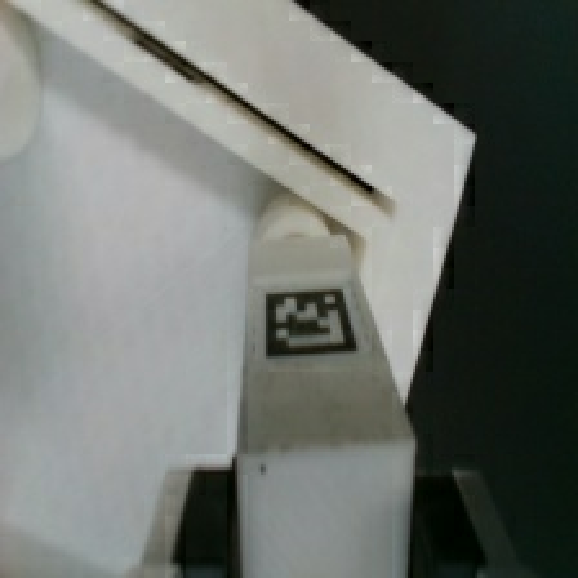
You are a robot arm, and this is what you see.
Prompt: What's the distance from my viewpoint to the spot at pixel (x=24, y=27)? Measure in millimeters.
Response: 137

Prompt: Work out how far the spot at pixel (x=476, y=328) is from the camera's viewpoint. Measure in millimeters.
Response: 178

Prompt: How far does the spot at pixel (x=210, y=318) lie from the point of view of this shot? Measure in millimeters.
Response: 169

Prompt: Estimate the distance that separates the spot at pixel (x=432, y=169) and the spot at pixel (x=476, y=328). Measure in millimeters.
Response: 63

Prompt: How much farther than the spot at pixel (x=432, y=169) is the spot at pixel (x=76, y=313) from the camera? Measure in millimeters.
Response: 30

